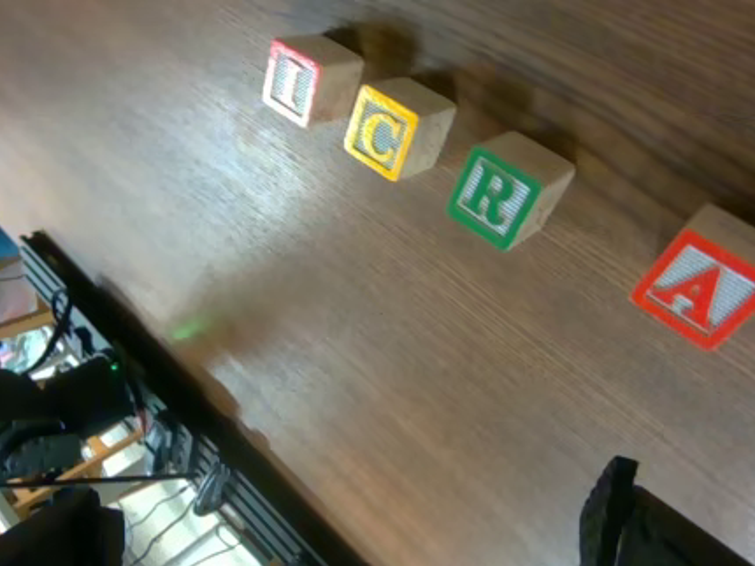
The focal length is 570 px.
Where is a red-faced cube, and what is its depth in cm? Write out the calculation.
Location: (710, 282)
Endpoints: (676, 329), (752, 228)
Size in pixels = √((752 - 676)² + (329 - 228)²) = 126 px
True size ≈ 4.0 cm
Depth = focal length · true size / size in pixels = 570 · 4.0 / 126 = 18.1 cm
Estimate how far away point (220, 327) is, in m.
0.429
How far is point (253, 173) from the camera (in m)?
0.338
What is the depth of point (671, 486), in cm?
23.7
